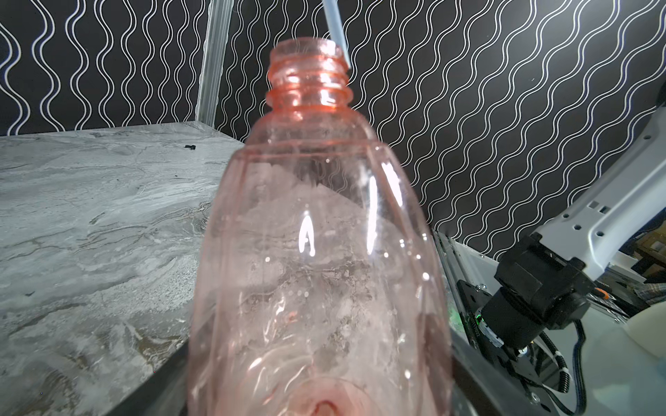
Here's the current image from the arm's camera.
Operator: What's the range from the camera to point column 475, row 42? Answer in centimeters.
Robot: 47.6 cm.
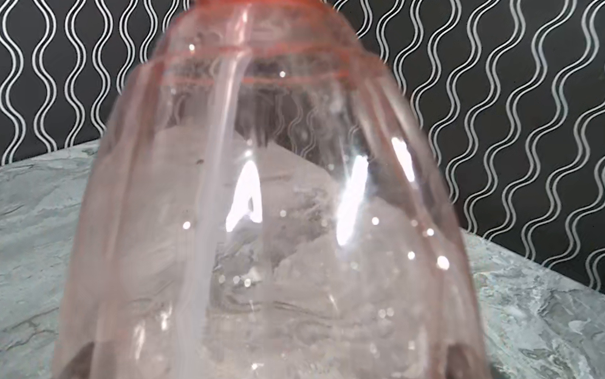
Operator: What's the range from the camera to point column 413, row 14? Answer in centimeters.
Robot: 58.2 cm.
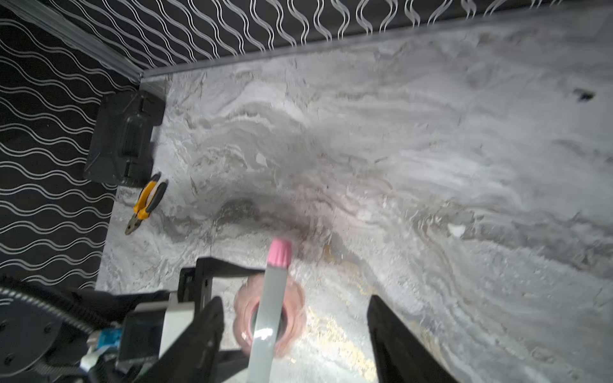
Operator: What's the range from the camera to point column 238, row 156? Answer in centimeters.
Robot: 47.9 cm.
